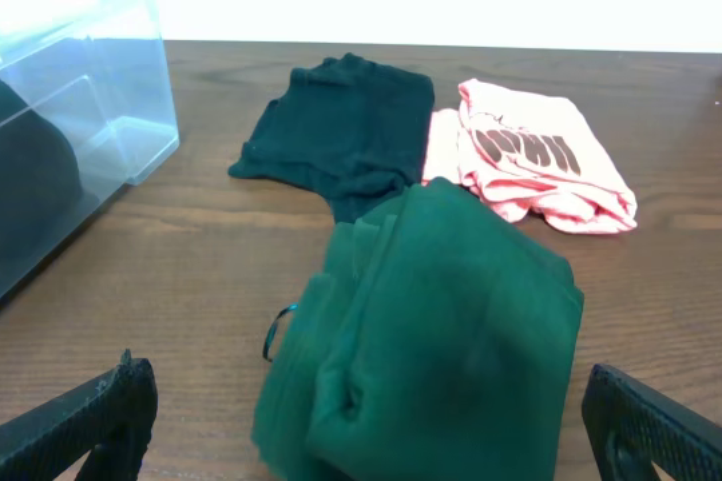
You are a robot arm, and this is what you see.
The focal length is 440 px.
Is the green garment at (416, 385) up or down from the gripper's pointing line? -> Down
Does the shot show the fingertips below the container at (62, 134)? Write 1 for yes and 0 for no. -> 1
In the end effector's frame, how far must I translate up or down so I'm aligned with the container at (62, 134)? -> 2.3 cm up
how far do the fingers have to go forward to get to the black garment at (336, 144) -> 29.1 cm
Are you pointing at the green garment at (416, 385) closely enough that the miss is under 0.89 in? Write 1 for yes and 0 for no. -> 0
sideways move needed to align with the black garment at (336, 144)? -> 3.0 cm left
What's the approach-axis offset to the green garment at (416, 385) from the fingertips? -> 6.0 cm
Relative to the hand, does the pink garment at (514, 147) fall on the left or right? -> Right
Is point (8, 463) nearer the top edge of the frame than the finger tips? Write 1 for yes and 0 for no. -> 0
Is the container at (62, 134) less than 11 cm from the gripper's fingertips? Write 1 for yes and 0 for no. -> 0
